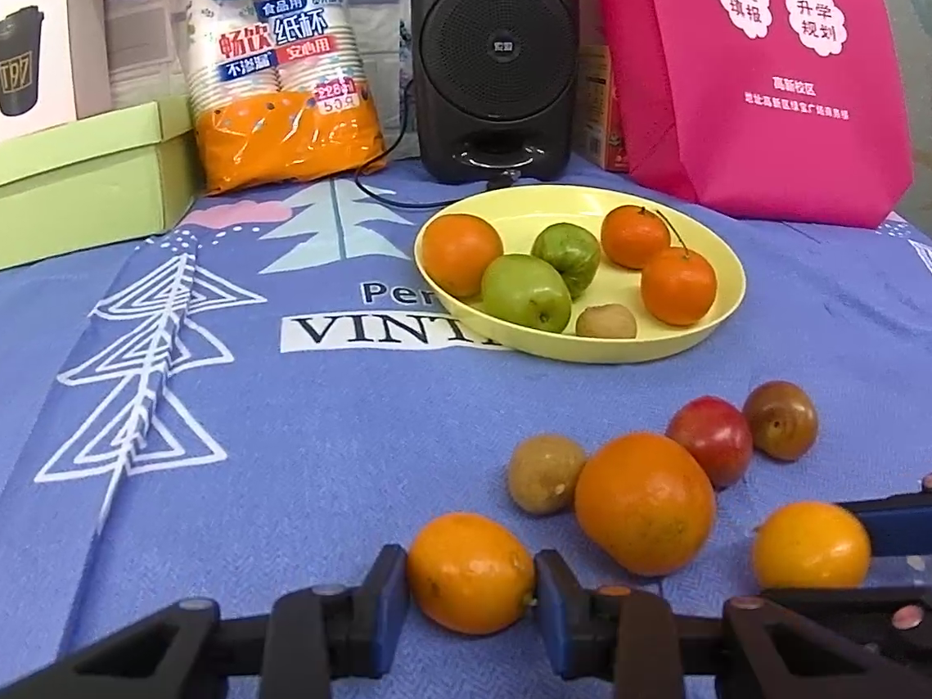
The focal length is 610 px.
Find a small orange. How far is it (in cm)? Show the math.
Pixel: (471, 574)
Edge pixels: (441, 627), (498, 524)
Apparent size = √((498 − 441)² + (627 − 524)²) = 118 px
Actual size ≈ 2.8 cm
Distance from the camera = focal length × actual size / apparent size = 610 × 2.8 / 118 = 14.5 cm
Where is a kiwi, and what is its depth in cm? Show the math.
Pixel: (545, 474)
Edge pixels: (530, 514), (556, 434)
Apparent size = √((556 − 530)² + (514 − 434)²) = 84 px
Actual size ≈ 2.6 cm
Distance from the camera = focal length × actual size / apparent size = 610 × 2.6 / 84 = 18.9 cm
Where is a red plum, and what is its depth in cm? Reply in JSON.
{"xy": [711, 439], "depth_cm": 19.2}
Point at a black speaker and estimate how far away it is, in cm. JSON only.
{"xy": [493, 39], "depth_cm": 40.3}
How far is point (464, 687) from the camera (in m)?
0.13
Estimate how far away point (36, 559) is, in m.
0.15
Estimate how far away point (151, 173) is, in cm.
35.3
